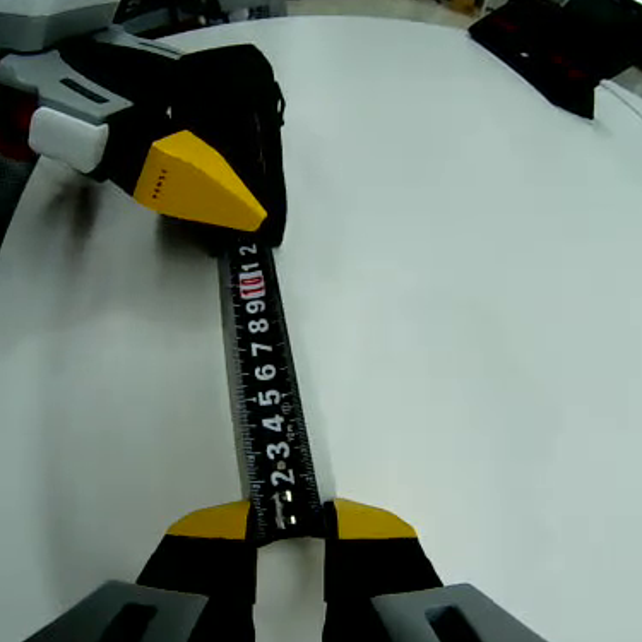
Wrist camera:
A grasp on the black tape measure at column 274, row 449 requires a jaw opening of about 0.9 inches.
